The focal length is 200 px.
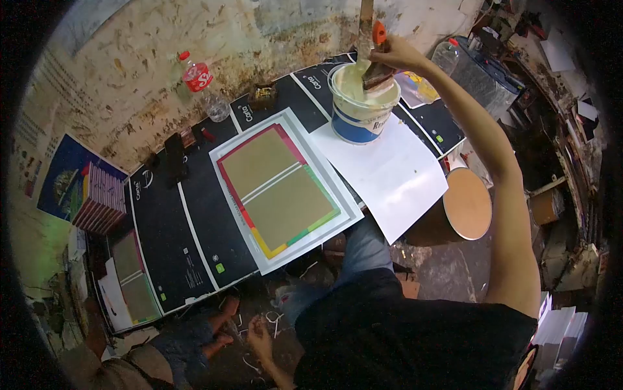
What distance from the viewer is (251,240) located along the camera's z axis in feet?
1.75

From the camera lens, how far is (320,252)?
1315 millimetres

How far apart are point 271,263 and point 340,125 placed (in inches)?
17.40

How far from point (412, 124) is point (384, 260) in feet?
1.58

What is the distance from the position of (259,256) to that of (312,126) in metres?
0.44

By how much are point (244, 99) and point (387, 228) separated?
0.71 m

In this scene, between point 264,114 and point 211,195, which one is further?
point 264,114

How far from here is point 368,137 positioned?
0.56 meters

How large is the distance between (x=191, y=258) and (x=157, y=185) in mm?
341

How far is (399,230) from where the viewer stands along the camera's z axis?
0.57 meters

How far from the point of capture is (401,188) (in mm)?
570

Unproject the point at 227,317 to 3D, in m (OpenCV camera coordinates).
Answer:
(-0.587, 0.863, 1.105)

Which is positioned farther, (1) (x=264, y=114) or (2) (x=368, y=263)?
(1) (x=264, y=114)

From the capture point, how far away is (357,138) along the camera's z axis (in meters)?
0.58

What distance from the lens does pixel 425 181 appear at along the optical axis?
22.63 inches

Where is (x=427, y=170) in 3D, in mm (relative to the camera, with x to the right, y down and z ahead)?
(386, -79, 576)

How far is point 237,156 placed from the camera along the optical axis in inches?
24.34

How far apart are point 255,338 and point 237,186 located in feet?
1.53

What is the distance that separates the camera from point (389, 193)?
0.57m

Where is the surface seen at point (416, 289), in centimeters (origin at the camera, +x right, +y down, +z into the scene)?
(39.3, 35.5, 60.4)
